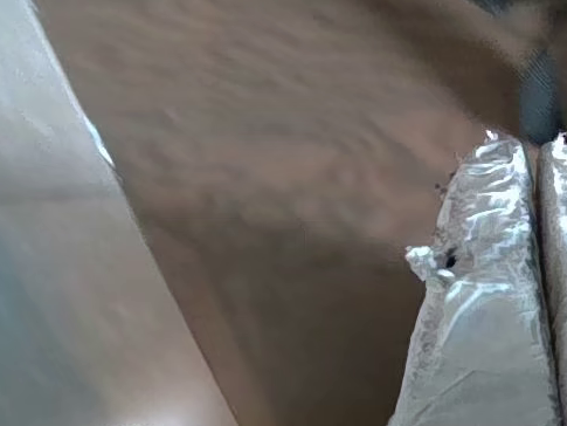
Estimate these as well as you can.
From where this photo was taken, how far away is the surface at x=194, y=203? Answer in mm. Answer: 670 mm
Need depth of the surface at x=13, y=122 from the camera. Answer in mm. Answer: 757 mm
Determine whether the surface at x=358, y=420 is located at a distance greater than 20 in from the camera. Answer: yes
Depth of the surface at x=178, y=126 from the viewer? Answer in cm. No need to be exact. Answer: 63 cm
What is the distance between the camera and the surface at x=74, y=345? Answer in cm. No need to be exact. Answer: 92 cm
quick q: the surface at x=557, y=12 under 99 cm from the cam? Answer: yes
